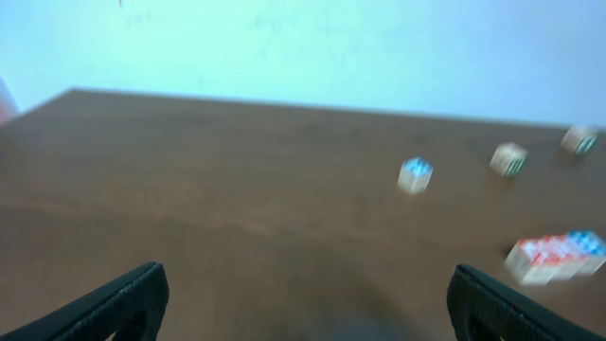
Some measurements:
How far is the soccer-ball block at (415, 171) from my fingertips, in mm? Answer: 348
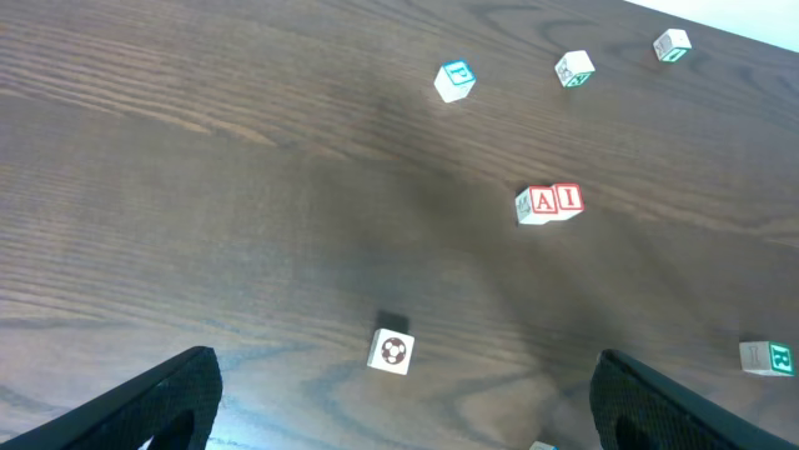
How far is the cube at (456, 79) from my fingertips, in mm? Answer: 393
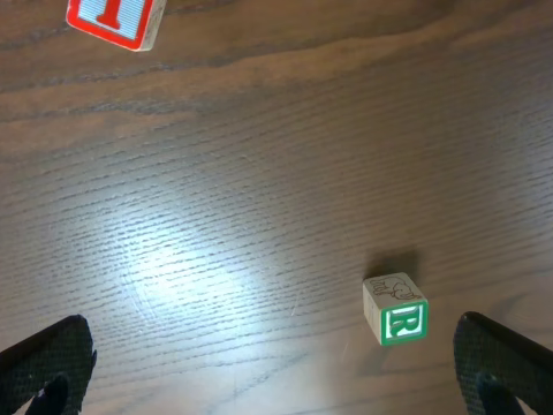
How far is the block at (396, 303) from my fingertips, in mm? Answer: 153
